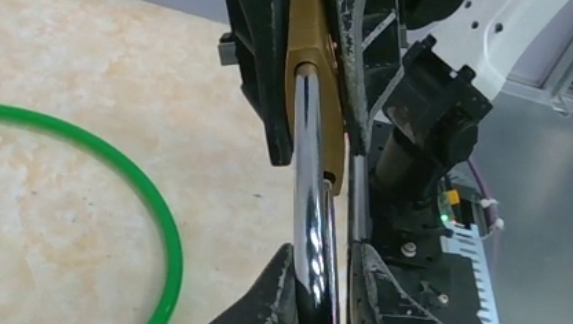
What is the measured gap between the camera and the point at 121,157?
20.47 inches

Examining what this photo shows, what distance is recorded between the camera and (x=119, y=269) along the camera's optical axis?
17.53 inches

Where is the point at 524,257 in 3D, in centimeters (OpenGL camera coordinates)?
(23.1, -9.2, -56.1)

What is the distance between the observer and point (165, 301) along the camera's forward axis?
424 millimetres

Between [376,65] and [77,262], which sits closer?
[376,65]

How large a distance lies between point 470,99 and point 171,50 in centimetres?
34.9

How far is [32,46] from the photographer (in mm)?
617

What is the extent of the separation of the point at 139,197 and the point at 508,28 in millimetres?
326

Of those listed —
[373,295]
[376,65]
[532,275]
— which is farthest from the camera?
[532,275]

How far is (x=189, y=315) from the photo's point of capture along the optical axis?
0.431 meters

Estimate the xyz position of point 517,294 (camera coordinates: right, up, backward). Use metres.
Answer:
(0.208, -0.119, -0.520)

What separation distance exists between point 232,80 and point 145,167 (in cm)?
17.2

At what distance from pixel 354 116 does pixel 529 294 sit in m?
0.422

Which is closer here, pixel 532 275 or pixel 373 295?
pixel 373 295

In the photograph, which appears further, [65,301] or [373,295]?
[65,301]

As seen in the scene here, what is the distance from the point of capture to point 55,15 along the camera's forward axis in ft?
2.186

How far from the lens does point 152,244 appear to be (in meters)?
0.470

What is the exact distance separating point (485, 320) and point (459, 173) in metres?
0.191

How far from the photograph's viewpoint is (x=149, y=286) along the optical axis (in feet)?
1.447

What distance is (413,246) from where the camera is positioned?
0.517 m

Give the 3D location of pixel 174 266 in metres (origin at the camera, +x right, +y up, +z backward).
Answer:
(-0.083, -0.078, -0.449)

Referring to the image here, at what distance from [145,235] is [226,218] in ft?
0.230

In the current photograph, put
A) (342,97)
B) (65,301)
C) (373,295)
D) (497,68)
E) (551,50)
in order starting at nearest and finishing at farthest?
(373,295), (342,97), (65,301), (497,68), (551,50)
